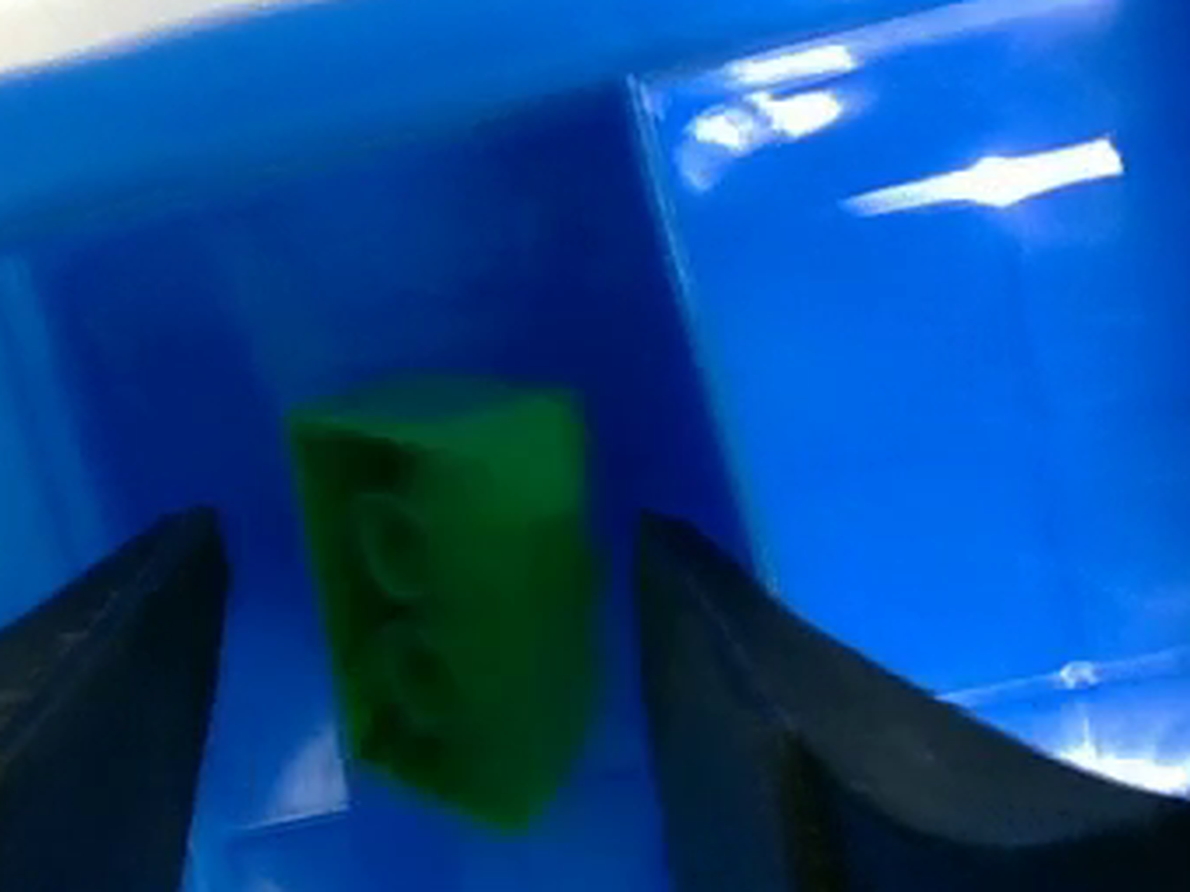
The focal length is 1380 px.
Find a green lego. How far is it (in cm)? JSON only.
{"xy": [446, 596], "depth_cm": 13.7}
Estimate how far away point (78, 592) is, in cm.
11.7
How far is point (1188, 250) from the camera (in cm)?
16.8
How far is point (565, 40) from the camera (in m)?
0.096
